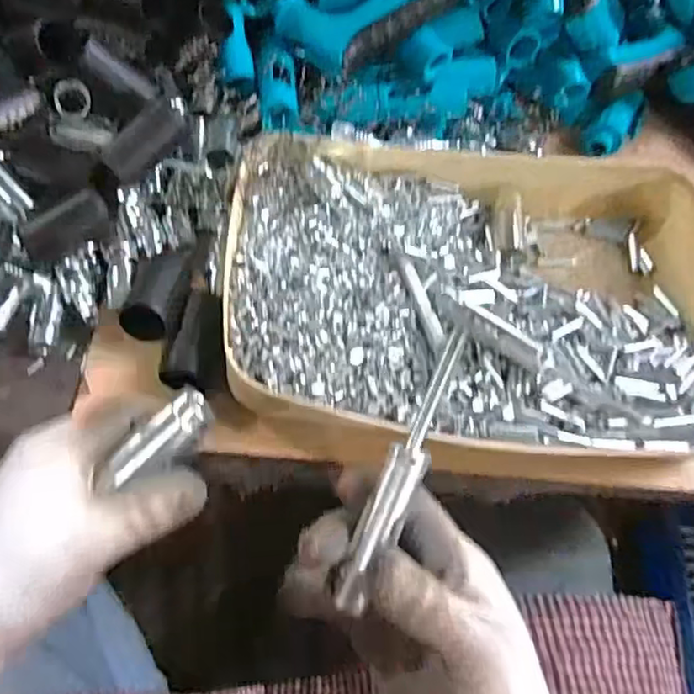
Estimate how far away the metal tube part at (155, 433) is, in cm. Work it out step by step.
Edge pixels: (100, 488), (207, 404)
True size parallel to the image plane ≈ 6.3 cm
Size in the image = √((207 − 100)² + (488 − 404)²) = 136 px
Focal length ≈ 630 px
Distance from the camera = focal length × true size / size in the image = 630 × 6.3 / 136 = 29.2 cm
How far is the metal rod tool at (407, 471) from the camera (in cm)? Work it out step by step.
Edge pixels: (467, 339), (337, 608)
True size parallel to the image plane ≈ 13.2 cm
Size in the image = √((467 − 337)² + (608 − 339)²) = 299 px
Distance from the camera = focal length × true size / size in the image = 630 × 13.2 / 299 = 27.8 cm
